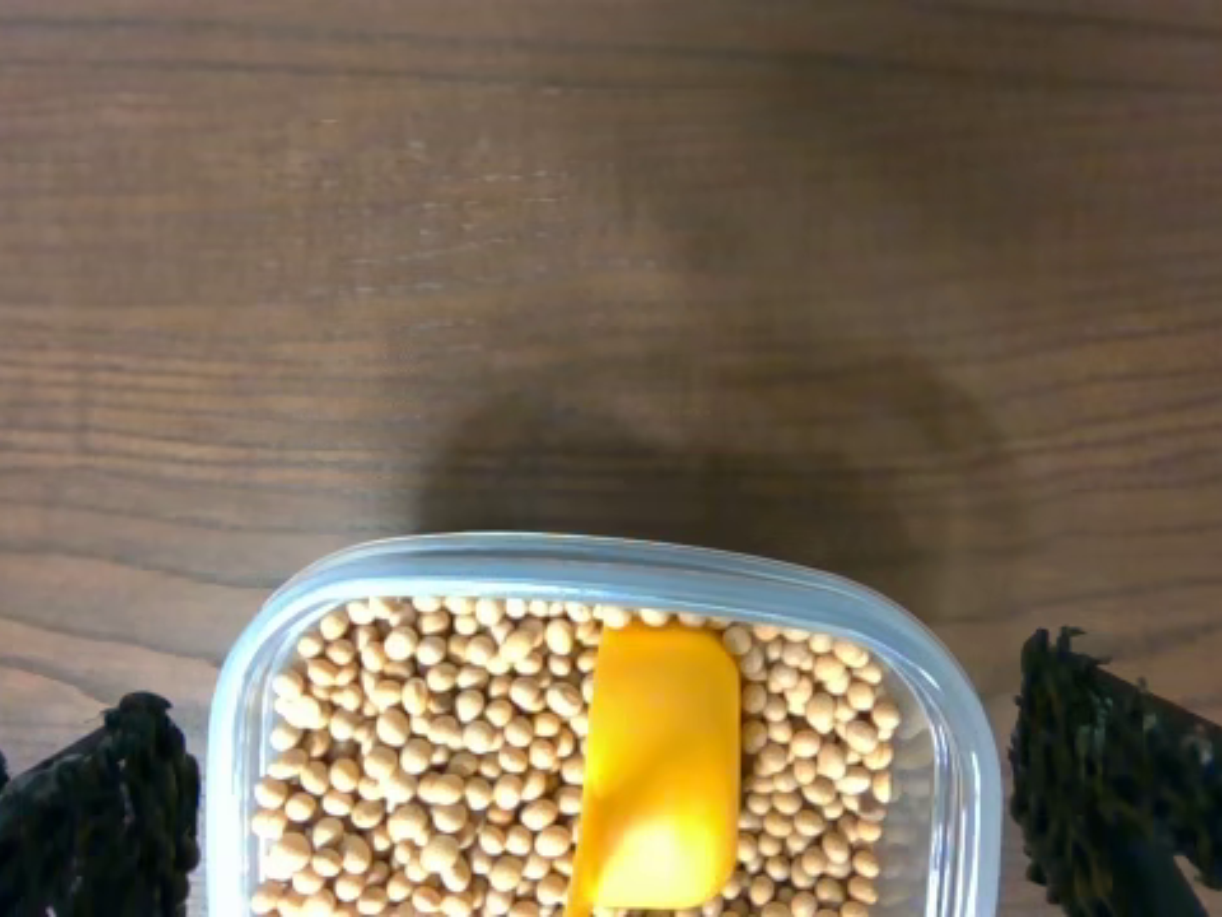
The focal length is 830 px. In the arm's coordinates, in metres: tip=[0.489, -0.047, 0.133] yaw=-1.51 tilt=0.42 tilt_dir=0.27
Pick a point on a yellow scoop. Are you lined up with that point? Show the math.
Yellow scoop: at (653, 862)
Going straight down, the gripper lands at: (612, 612)
Gap right in the image: about 0.009 m
Gap up in the image: about -0.046 m
Image right, in the arm's axes = (cos(yaw), sin(yaw)) = (cos(-1.51), sin(-1.51)) = (0.061, -0.998)
Image up, in the arm's axes = (-sin(yaw), cos(yaw)) = (0.998, 0.061)
Move = gap right * image right + gap up * image up = 0.009 * (0.061, -0.998) + (-0.046) * (0.998, 0.061) = (-0.045, -0.012) m
Goal = tip + move = (0.489, -0.047) + (-0.045, -0.012) = (0.444, -0.059) m
Length of the move = sqrt((-0.045)^2 + (-0.012)^2) = 0.047 m
Lined up (within 0.02 m)? 0.047 >= 0.02, so no
